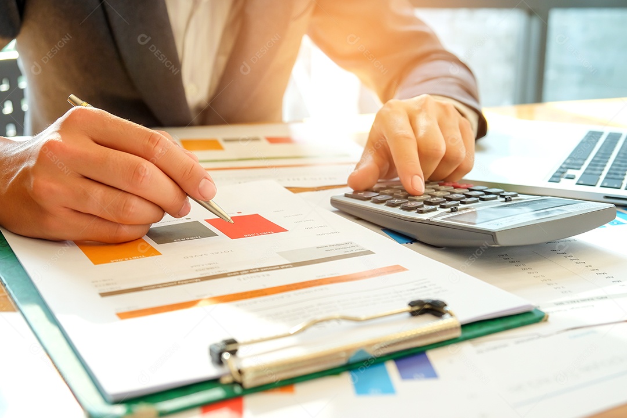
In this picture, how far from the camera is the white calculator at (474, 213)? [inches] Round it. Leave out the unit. 21
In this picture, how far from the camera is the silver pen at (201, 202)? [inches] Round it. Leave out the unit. 21
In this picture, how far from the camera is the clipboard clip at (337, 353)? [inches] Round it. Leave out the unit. 15
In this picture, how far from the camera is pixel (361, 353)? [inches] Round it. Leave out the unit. 15
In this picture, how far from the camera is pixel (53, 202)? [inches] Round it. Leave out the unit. 20
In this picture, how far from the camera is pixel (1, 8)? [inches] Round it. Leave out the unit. 31
